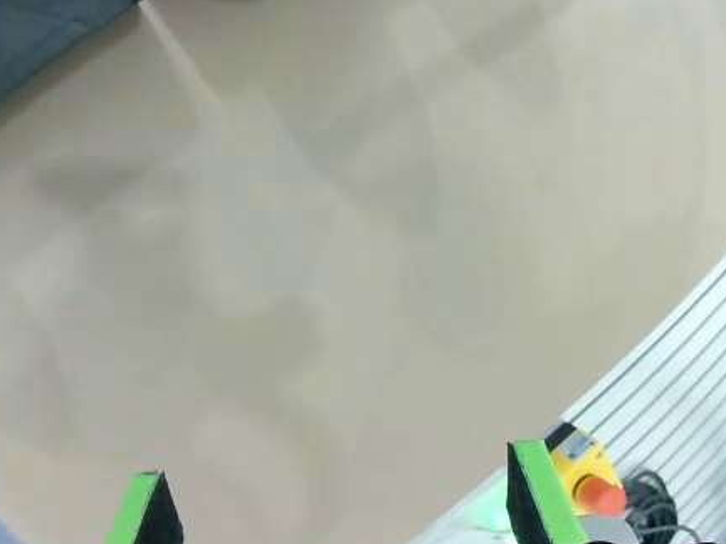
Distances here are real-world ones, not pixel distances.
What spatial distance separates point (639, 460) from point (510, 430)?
0.331 metres

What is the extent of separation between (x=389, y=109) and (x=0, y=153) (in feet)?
0.730

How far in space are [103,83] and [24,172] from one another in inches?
2.56

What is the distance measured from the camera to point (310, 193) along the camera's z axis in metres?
0.343

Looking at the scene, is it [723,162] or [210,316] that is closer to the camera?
[210,316]

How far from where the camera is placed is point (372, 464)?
375mm

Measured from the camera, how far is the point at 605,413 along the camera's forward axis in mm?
603

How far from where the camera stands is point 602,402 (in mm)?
600

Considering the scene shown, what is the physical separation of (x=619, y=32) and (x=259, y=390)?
1.145ft

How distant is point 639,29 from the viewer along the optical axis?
398mm

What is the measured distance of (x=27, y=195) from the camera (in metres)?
0.295

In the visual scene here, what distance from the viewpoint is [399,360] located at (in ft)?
1.221

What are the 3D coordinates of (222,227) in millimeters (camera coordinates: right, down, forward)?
(-77, -25, 330)

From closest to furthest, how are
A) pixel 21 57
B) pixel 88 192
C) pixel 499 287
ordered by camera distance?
pixel 21 57
pixel 88 192
pixel 499 287

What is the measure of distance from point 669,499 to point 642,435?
9.6 centimetres

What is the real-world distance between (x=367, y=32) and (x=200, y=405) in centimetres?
23.9

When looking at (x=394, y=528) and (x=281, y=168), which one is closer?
(x=281, y=168)

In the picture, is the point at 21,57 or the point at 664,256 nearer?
the point at 21,57

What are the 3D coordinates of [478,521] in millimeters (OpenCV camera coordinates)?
(115, 243, 557)

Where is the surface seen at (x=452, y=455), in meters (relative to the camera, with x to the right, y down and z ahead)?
(0.061, 0.123, 0.393)

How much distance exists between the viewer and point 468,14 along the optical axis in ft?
1.172

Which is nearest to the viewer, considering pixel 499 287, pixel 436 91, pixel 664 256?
pixel 436 91

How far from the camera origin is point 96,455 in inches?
12.73
